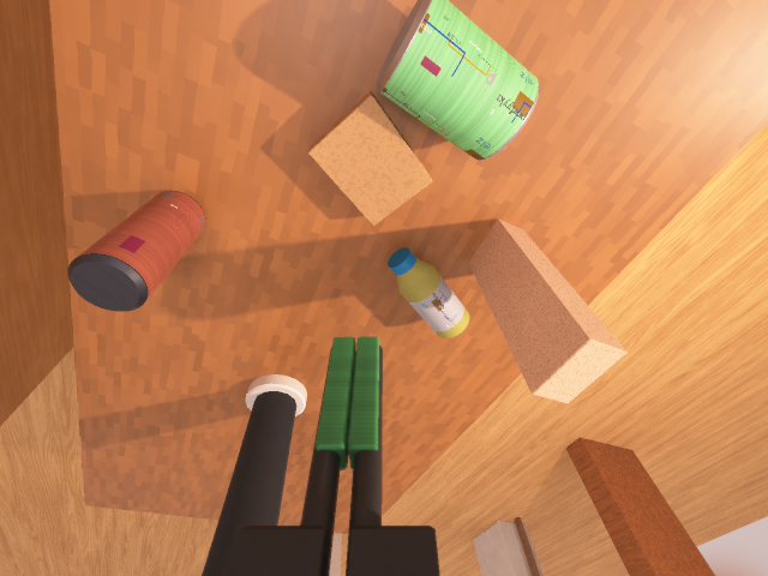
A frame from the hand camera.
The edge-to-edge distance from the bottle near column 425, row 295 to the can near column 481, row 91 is 4 inches.
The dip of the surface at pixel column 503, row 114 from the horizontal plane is 2 deg.
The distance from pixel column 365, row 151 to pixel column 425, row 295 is 6 inches.
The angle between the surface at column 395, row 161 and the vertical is 90 deg.
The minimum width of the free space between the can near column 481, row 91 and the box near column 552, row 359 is 4 inches.
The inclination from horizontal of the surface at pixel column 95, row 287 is 0 deg.
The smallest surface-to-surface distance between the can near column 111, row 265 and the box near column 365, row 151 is 5 inches.
